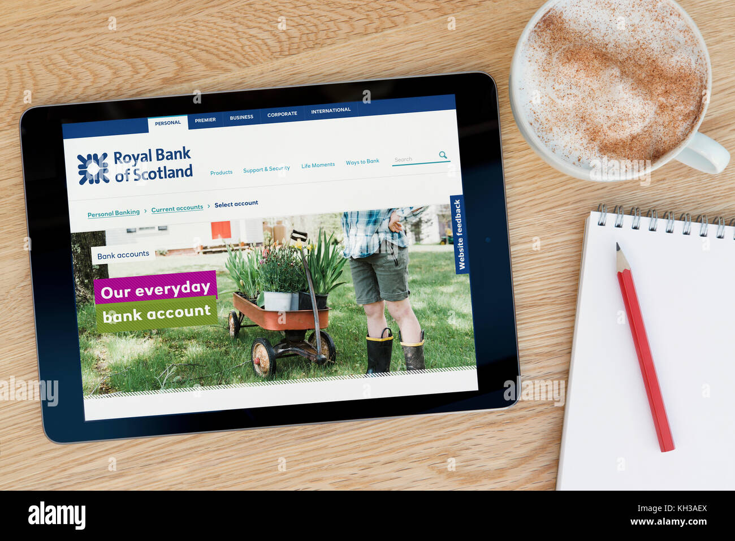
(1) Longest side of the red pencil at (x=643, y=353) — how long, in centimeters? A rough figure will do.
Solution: about 11 cm
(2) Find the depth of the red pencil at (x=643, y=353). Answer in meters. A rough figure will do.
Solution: about 0.28 m
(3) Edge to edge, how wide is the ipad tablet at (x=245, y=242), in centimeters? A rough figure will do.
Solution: about 17 cm
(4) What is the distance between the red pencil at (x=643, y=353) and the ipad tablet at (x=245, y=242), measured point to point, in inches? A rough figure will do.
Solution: about 8 in
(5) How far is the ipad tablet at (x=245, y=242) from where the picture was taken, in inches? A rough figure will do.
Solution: about 11 in
